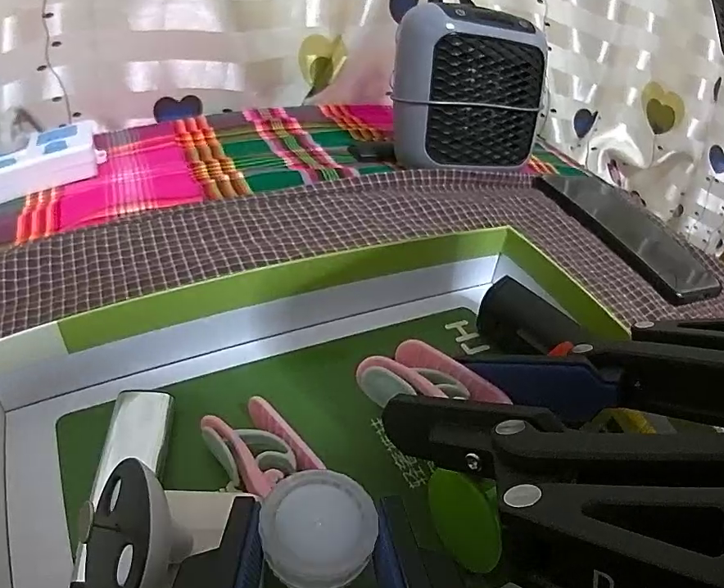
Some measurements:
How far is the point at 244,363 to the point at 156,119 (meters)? 0.337 meters.
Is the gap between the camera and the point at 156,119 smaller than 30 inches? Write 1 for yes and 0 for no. 1
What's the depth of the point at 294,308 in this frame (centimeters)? 20.2 centimeters.
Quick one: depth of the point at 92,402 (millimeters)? 166 millimeters.
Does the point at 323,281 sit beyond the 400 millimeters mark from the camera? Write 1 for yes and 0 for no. 0
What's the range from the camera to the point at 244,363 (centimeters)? 19.0 centimeters.
